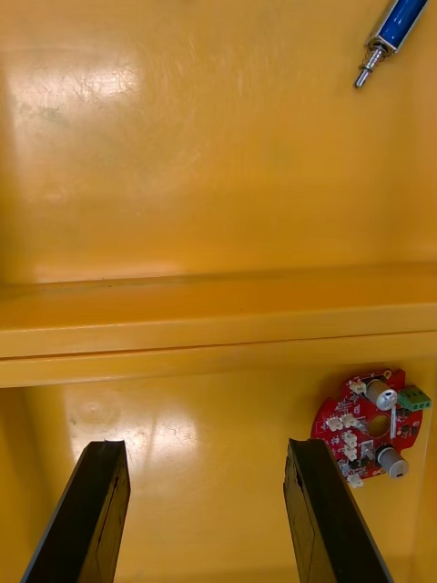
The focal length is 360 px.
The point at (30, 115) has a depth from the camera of 20.5 cm.
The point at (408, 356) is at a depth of 18.4 cm.
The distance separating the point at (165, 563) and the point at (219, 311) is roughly 25.7 cm.
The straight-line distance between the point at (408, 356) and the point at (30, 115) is 24.8 cm.
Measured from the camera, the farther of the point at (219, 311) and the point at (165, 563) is the point at (165, 563).
